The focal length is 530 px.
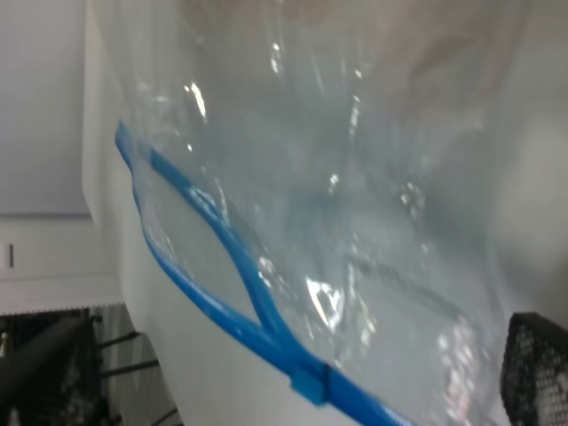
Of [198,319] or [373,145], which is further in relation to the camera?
[198,319]

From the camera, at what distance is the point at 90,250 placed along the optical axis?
1.712 m

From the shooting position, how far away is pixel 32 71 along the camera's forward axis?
2.885 ft

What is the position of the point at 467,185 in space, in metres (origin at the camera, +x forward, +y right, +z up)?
(0.166, 0.057, 0.010)

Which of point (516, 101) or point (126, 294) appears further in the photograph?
point (126, 294)

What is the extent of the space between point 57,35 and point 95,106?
0.195m

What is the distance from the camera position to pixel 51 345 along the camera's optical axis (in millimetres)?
101

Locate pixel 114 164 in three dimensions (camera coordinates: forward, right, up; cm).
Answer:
(64.5, -20.1, 6.3)

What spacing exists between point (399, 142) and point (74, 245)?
164.9cm

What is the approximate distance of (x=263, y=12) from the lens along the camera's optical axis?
0.292 m

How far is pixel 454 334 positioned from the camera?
0.565 ft

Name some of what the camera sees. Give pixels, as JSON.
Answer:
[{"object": "blue slider", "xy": [311, 384]}]

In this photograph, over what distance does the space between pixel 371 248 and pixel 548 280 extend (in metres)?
0.079

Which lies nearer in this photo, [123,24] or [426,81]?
[426,81]

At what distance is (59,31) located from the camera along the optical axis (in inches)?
33.92

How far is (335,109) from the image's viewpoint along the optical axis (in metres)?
0.234

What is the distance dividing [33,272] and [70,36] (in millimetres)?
1043

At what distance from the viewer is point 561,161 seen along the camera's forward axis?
0.134m
